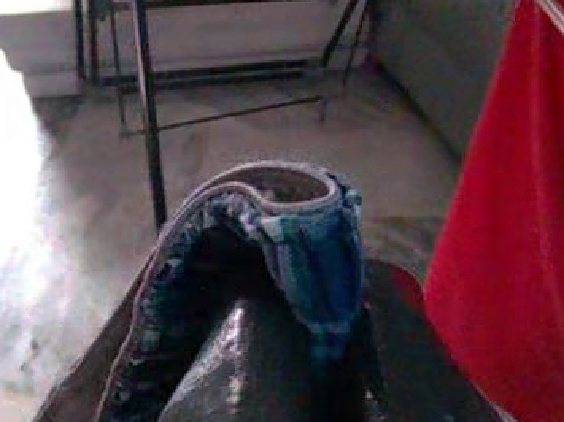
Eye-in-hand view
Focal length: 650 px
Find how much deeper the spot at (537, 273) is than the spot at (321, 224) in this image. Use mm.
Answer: 496 mm
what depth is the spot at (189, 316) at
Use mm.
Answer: 78 mm
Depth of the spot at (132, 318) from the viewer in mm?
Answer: 80 mm
